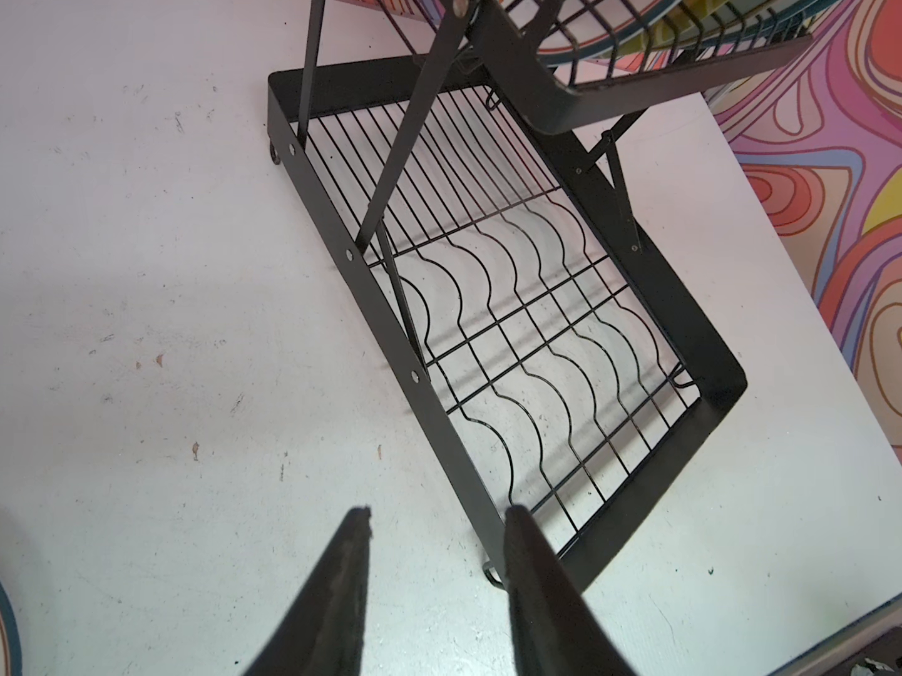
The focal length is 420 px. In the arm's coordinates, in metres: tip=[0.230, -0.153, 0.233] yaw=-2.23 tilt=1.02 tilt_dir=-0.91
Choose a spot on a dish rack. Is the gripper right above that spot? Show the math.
Dish rack: pixel (569, 372)
Spot straight below the gripper: (309, 541)
Error right in the picture ≈ 0.217 m
Error up in the picture ≈ 0.126 m
Picture right, in the arm's axes = (cos(yaw), sin(yaw)) = (cos(-2.23), sin(-2.23)) = (-0.612, -0.790)
Picture up, in the arm's axes = (-sin(yaw), cos(yaw)) = (0.790, -0.612)
Move = error right × picture right + error up × picture up = 0.217 × (-0.612, -0.790) + 0.126 × (0.790, -0.612) = (-0.033, -0.249) m
New position = tip + move = (0.230, -0.153) + (-0.033, -0.249) = (0.197, -0.402) m
Length of the move = √((-0.033)² + (-0.249)²) = 0.251 m
Lined up (within 0.02 m)? 0.251 ≥ 0.02, so no
